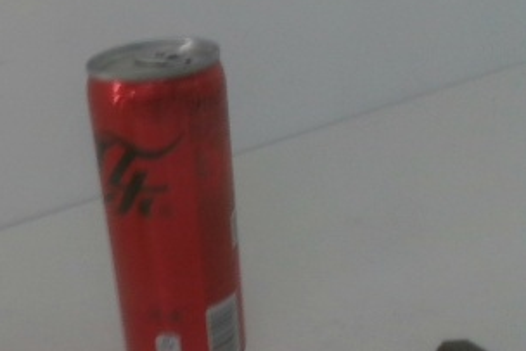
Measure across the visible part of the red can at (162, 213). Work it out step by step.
Actual span ≈ 5.0 cm
Edges: (107, 219), (235, 206)
Apparent span = √((235 − 107)² + (219 − 206)²) = 129 px
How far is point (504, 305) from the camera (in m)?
0.39
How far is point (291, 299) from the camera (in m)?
0.42
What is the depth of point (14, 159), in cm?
50.6
